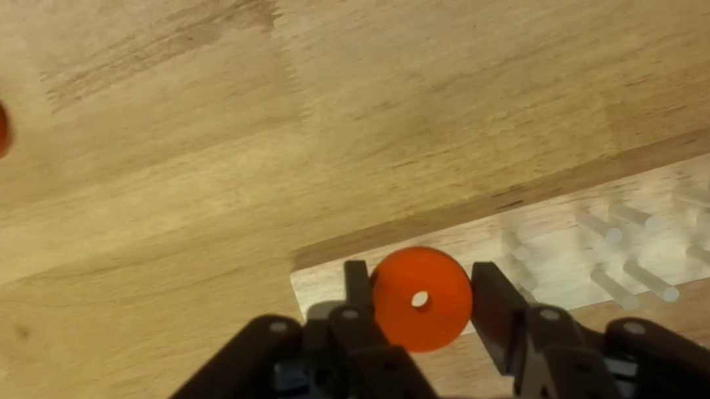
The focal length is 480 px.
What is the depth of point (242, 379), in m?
0.099
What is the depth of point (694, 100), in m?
0.212
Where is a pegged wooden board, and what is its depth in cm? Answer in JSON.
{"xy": [324, 282], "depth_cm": 24.3}
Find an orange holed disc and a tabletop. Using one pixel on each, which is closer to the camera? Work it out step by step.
Orange holed disc: pixel (445, 295), depth ≈ 16.6 cm
Tabletop: pixel (126, 263), depth ≈ 27.1 cm
Depths: 16.6 < 27.1
Answer: orange holed disc
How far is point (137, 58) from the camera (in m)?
0.246
